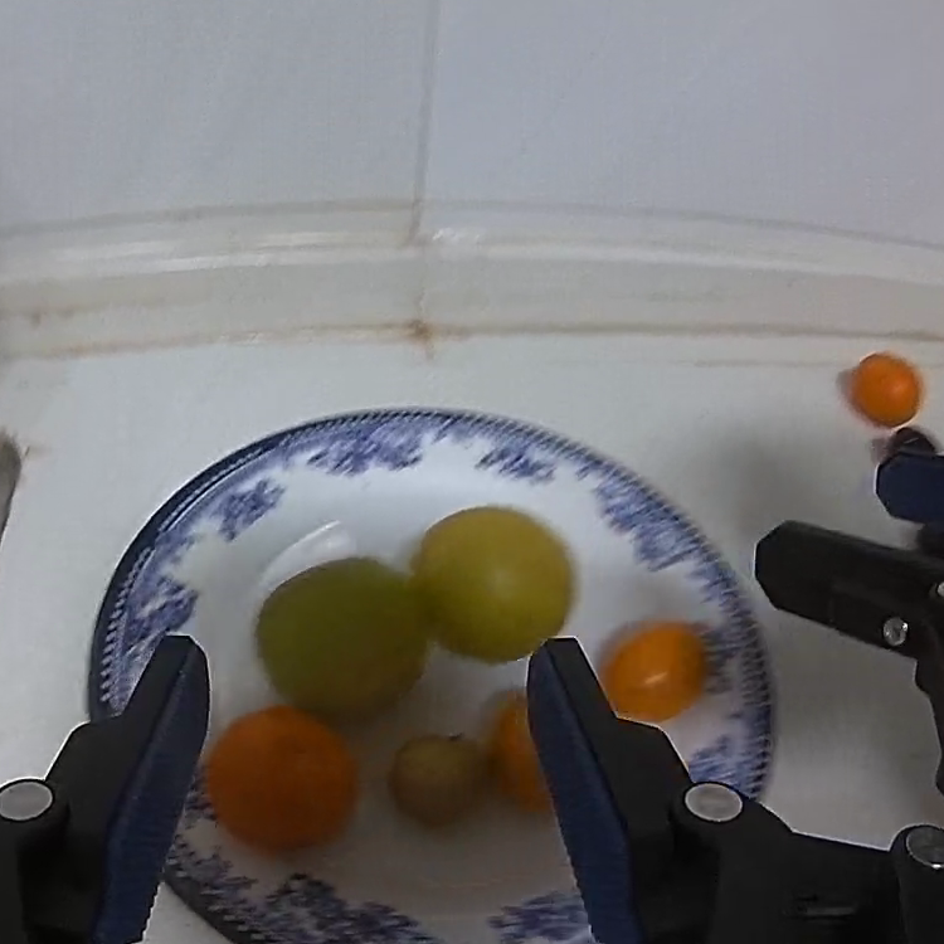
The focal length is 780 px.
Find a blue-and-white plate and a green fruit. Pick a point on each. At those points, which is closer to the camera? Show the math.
Blue-and-white plate: at (471, 913), depth: about 17.9 cm
Green fruit: at (345, 640), depth: about 20.3 cm
Comparison: 17.9 < 20.3
Answer: blue-and-white plate
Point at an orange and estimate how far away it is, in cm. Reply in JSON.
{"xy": [282, 770], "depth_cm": 18.0}
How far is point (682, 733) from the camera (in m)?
0.218
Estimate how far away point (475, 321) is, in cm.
37.7
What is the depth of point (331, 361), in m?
0.360
